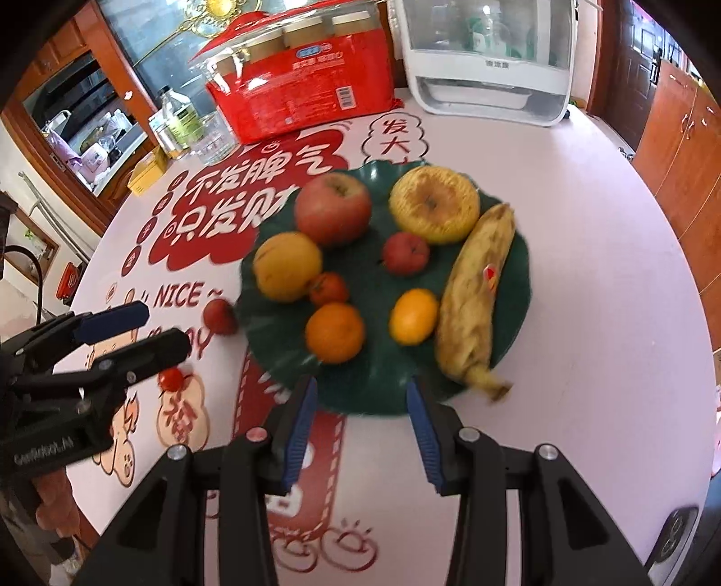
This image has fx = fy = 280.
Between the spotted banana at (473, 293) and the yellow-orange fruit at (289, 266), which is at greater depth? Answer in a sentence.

Comparing the yellow-orange fruit at (289, 266) and the spotted banana at (473, 293), the more distant object is the yellow-orange fruit.

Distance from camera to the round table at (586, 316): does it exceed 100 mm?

Yes

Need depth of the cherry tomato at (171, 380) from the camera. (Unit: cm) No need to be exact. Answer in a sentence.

The cherry tomato at (171, 380) is at a depth of 21 cm.

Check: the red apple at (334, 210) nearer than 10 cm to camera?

No

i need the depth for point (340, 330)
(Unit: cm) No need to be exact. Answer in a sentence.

From where the picture was taken, point (340, 330) is about 17 cm away.

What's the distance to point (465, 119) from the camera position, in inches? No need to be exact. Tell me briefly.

In camera coordinates, point (465, 119) has a depth of 13 in.

